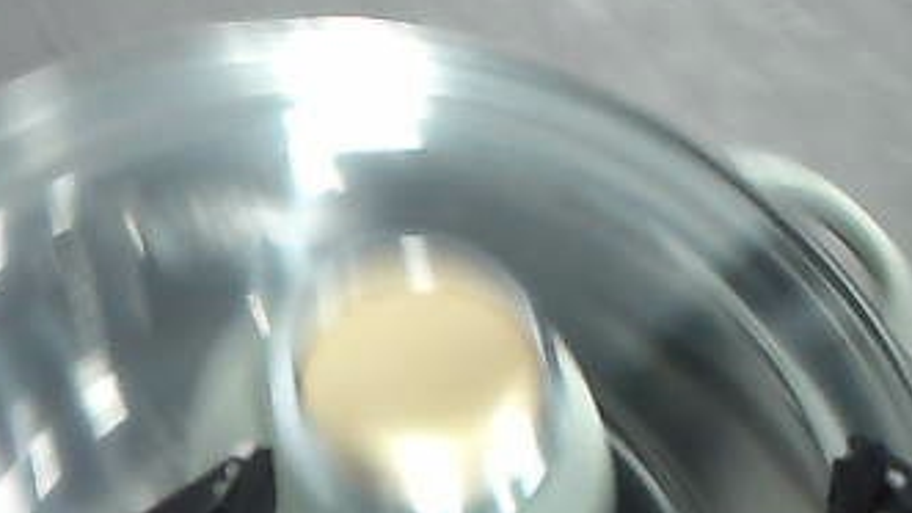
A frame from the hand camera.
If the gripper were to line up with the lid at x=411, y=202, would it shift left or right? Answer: My answer: left.
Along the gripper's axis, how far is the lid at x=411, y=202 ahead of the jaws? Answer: 7.0 in along the approach axis.
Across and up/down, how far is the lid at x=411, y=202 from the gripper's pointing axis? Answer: Move the gripper 1.4 in to the left and 1.2 in down.
